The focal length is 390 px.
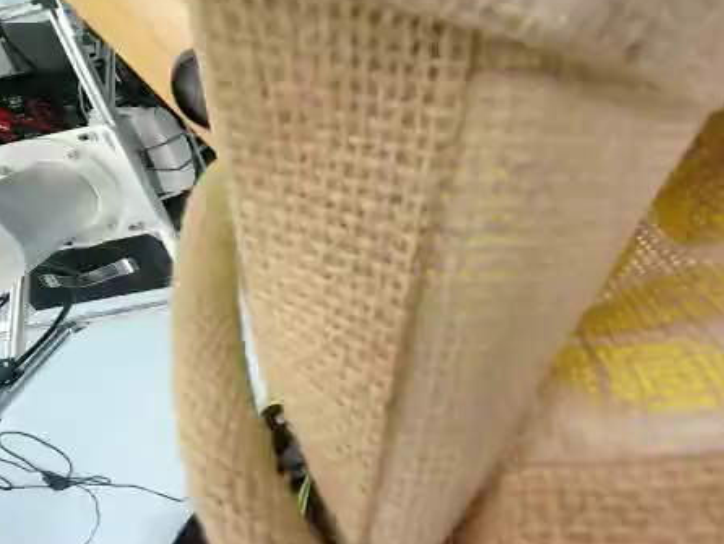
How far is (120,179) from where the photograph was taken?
0.63 m

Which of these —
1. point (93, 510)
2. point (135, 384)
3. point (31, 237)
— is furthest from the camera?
point (93, 510)

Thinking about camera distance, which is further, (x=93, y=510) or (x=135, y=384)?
(x=93, y=510)

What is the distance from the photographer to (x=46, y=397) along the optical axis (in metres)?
1.67

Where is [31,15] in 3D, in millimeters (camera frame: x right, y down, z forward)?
(-478, -372, 553)

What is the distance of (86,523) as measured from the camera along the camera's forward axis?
2.14 m

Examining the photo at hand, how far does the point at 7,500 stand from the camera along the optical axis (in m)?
2.02

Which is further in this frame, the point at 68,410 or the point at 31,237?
the point at 68,410

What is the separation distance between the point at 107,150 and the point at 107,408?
151.6cm

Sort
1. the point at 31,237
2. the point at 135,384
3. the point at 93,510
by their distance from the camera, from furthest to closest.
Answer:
the point at 93,510 > the point at 135,384 > the point at 31,237

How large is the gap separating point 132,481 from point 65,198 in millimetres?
1924

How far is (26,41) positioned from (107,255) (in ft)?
1.18

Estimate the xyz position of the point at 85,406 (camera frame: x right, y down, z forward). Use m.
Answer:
(-1.163, 0.564, 1.708)

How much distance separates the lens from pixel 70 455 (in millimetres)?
1863

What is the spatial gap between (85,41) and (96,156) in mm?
161

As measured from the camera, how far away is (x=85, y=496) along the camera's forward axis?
6.633 ft

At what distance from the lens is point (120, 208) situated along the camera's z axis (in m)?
0.65

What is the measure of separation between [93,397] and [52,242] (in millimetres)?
1427

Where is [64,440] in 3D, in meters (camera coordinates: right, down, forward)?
(-1.328, 0.751, 1.816)

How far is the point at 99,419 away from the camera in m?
1.75

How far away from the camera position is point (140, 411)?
1737mm

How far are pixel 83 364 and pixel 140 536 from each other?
4.119 ft

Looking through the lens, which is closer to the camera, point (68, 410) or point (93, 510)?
point (68, 410)
